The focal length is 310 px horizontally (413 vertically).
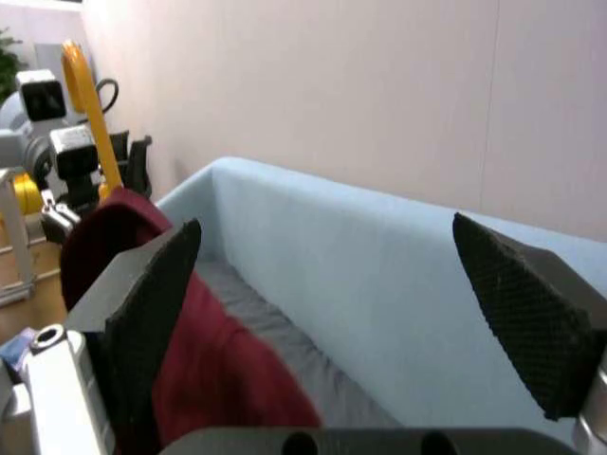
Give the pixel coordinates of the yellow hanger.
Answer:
(90, 104)

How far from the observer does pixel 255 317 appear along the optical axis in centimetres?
110.0

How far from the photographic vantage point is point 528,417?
19.86 inches

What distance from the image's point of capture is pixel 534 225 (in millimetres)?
580

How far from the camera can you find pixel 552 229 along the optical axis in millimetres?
557

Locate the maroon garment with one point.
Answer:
[210,360]

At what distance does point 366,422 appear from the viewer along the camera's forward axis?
2.404 feet

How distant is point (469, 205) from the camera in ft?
2.19
